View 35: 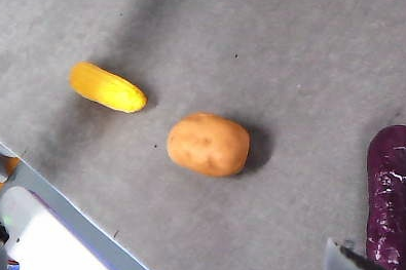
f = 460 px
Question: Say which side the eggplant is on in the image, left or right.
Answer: right

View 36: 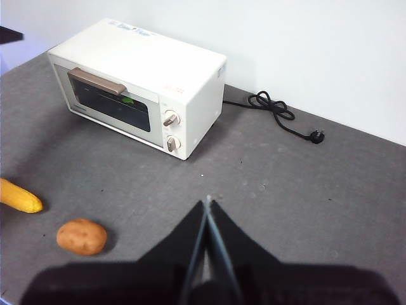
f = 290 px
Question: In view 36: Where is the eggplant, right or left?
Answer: left

